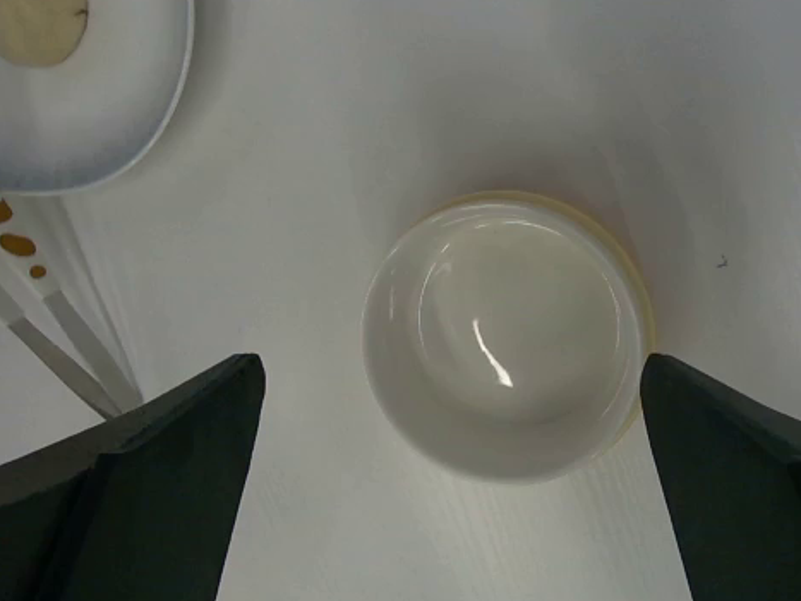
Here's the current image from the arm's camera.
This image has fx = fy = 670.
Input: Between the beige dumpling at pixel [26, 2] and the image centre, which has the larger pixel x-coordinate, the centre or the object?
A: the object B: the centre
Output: B: the centre
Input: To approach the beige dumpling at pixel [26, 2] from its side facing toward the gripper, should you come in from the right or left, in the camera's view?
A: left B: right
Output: B: right
